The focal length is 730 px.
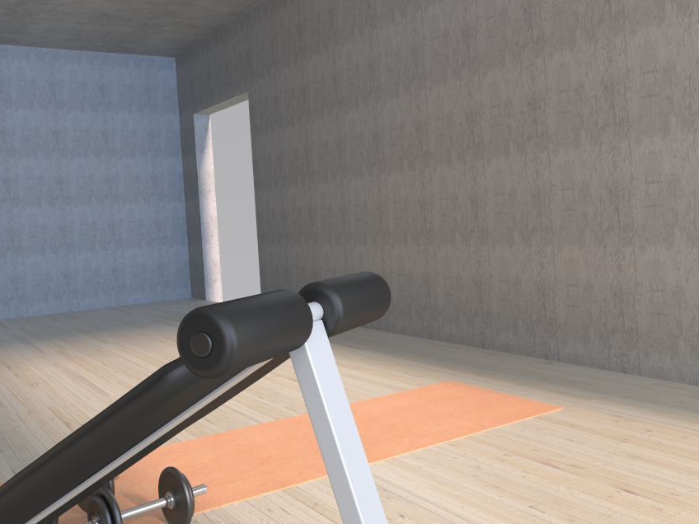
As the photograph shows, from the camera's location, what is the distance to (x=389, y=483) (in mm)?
2295

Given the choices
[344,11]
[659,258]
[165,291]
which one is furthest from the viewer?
[165,291]

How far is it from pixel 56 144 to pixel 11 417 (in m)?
4.94

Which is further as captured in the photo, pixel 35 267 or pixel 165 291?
pixel 165 291

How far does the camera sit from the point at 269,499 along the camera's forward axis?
2230 millimetres

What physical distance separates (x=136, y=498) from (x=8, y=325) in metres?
5.35

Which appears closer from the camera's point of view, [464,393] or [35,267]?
[464,393]

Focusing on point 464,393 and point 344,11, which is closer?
point 464,393

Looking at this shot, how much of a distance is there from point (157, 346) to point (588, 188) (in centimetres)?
317

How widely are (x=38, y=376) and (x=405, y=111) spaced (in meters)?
2.80

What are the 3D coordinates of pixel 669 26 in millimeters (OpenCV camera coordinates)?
(1411, -1037, 3151)

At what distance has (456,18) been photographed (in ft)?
14.2

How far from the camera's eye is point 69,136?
7815mm

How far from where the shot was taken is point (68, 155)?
307 inches

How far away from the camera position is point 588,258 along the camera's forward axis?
3.64 metres

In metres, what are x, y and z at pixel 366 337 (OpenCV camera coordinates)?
(0.12, 0.52, 5.04)

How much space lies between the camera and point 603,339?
361 cm

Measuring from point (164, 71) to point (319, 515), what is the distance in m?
7.16

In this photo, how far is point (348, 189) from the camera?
5500mm

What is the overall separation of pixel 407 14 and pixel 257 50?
2.26m

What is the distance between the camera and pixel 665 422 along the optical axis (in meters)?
2.72

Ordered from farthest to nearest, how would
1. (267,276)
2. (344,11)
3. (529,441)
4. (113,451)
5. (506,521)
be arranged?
(267,276) → (344,11) → (529,441) → (506,521) → (113,451)

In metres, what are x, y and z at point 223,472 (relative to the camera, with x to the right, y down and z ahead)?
(-0.42, 0.71, 2.49)
